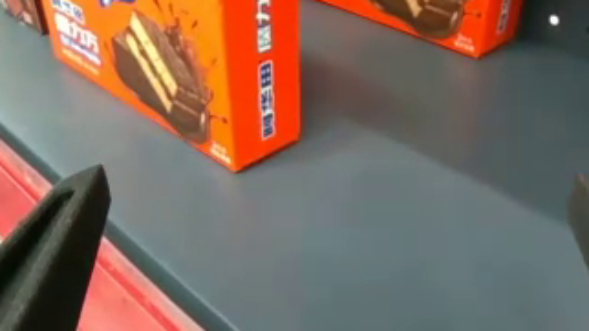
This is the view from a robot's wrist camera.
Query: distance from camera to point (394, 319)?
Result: Approx. 22.0 cm
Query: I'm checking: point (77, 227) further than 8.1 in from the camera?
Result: No
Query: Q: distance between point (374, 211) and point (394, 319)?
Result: Approx. 6.0 cm
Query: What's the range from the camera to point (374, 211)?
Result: Approx. 26.8 cm
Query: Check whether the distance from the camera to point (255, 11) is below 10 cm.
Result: No
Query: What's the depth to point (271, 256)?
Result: Approx. 24.5 cm
